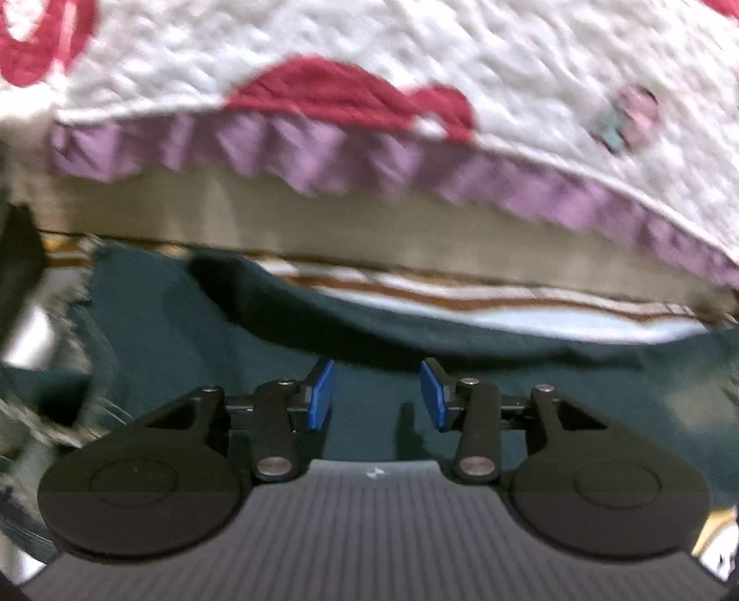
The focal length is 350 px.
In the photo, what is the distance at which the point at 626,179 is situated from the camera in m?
0.237

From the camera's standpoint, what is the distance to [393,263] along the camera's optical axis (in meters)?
0.296

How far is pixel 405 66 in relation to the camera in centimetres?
17.8

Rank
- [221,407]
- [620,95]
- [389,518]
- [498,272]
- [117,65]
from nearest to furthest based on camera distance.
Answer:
[389,518] < [221,407] < [117,65] < [620,95] < [498,272]

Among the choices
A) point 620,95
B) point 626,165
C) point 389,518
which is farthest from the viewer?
point 626,165

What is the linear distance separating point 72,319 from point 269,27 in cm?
23.7

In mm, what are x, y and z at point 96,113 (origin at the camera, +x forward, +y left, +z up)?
(158, 185, 122)

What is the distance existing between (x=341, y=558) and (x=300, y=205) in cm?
24.0

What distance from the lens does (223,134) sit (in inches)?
7.78

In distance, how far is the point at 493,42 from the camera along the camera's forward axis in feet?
0.558

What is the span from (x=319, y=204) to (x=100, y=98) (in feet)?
0.603

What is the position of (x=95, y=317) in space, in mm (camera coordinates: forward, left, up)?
(195, 198, -16)

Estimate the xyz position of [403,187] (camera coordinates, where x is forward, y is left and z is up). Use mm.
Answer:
(243, -22, 76)

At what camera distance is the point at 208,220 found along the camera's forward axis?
25.2cm

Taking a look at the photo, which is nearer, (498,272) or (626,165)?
(626,165)

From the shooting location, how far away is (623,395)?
0.780 feet

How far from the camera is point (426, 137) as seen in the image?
20.9 cm

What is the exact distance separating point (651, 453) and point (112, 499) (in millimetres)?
110

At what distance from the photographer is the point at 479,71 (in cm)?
18.4

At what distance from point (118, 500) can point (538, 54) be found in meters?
0.281

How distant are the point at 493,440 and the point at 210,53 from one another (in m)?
0.239

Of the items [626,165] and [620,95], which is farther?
[626,165]

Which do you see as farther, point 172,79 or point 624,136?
point 624,136
